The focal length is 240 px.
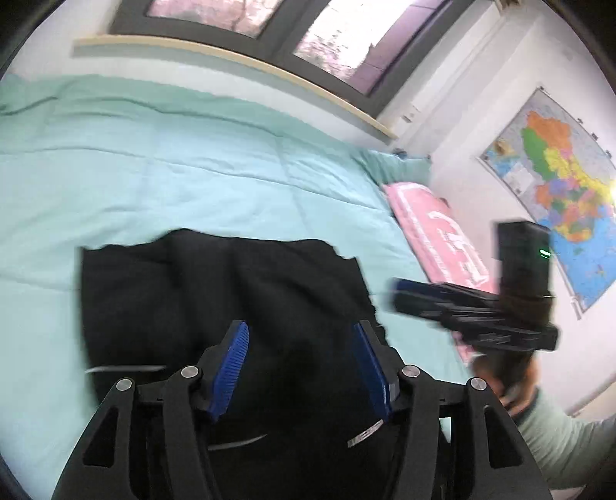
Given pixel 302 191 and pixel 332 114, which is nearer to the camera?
pixel 302 191

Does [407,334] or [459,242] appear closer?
[407,334]

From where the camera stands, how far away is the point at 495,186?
33.03 inches

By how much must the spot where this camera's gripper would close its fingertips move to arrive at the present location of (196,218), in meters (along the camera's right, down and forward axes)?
(-0.190, -0.113, 0.258)

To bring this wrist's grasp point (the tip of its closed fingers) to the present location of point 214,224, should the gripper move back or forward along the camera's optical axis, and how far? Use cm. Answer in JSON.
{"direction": "forward", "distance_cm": 27.3}

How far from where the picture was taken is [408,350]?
1.568 feet

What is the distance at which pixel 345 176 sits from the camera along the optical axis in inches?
33.52

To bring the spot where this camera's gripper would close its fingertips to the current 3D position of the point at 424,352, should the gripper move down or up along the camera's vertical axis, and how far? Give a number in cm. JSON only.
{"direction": "down", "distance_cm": 18.9}

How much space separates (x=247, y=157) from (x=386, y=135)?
786 millimetres

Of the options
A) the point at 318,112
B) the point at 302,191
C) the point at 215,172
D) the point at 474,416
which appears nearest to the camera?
the point at 474,416

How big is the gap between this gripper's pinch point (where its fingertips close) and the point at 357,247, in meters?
0.51

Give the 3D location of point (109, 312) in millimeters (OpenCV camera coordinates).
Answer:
(-219, 56, 197)

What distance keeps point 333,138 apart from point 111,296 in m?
0.97

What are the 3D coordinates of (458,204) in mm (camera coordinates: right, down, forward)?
(801, -304, 1023)

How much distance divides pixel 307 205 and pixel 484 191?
95.4 centimetres

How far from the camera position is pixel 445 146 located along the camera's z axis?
0.92m

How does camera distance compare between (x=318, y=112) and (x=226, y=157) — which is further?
(x=318, y=112)

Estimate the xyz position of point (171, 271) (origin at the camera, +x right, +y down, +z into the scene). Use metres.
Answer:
(-0.166, 0.011, 0.266)

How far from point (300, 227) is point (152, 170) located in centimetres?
35.1

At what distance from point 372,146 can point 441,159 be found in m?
0.37

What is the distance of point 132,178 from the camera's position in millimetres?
346

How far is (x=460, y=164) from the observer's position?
983 mm

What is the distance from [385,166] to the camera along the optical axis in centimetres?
94.0

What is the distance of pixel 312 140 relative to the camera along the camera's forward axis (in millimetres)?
826

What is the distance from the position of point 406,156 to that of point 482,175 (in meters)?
0.42

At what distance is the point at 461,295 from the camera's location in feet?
0.56

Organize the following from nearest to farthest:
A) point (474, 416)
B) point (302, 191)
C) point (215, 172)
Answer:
1. point (474, 416)
2. point (215, 172)
3. point (302, 191)
